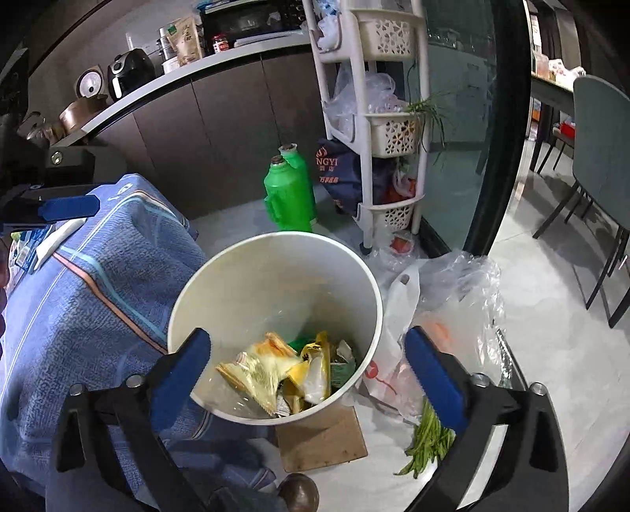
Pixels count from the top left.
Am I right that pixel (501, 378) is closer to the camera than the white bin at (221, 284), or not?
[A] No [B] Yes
[A] No
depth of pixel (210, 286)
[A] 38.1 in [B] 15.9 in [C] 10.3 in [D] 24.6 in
[C] 10.3 in
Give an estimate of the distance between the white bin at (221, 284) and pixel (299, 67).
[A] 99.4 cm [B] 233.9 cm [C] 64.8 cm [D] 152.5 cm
[A] 99.4 cm
